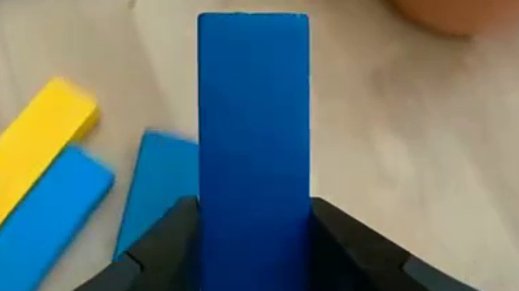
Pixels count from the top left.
- Next target the blue flat bar @ (253, 136): what gripper-frame move gets the fingertips there (cm)?
- left: 0.1 centimeters, up: 2.1 centimeters, back: 0.4 centimeters
